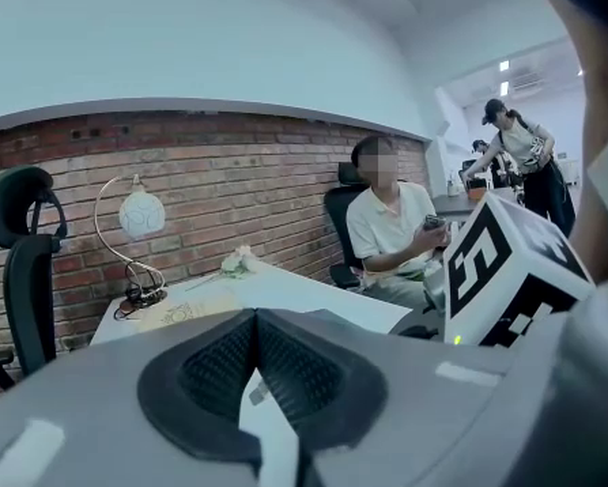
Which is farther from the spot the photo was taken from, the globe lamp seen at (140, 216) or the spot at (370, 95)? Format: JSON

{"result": "spot at (370, 95)"}

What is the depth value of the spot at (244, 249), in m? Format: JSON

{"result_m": 0.757}

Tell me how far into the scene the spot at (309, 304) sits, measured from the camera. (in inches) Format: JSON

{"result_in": 19.7}

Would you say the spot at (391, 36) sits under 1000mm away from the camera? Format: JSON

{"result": false}

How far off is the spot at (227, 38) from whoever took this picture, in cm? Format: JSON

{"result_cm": 60.3}

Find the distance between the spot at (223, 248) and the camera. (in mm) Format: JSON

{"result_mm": 821}

